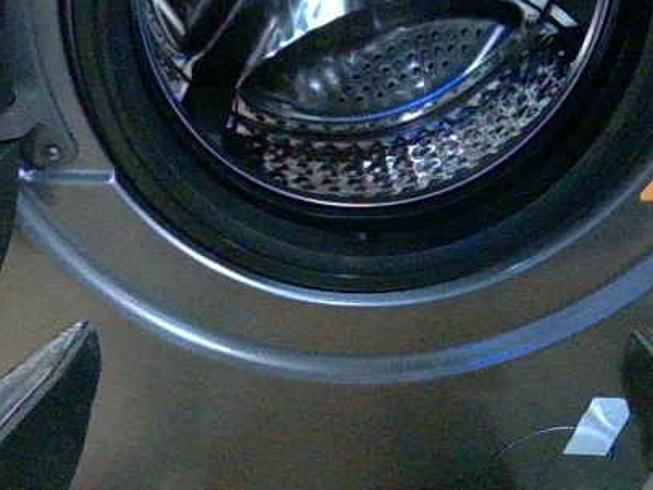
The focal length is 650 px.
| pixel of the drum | 376,73 |
